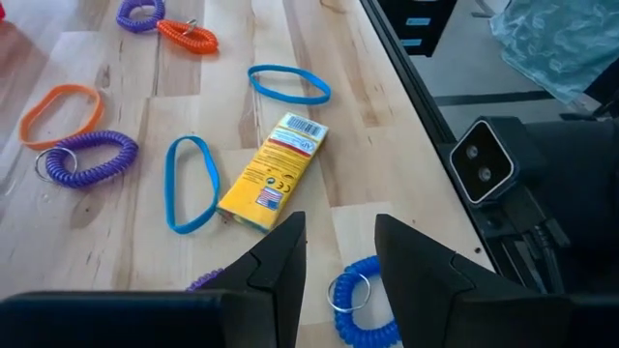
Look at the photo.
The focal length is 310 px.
Q: Turning the image 90 degrees counterclockwise, in which half would the purple coil land, top or bottom?
A: bottom
Q: Does the left half of the photo contain more or less of the purple coil than the right half?
A: more
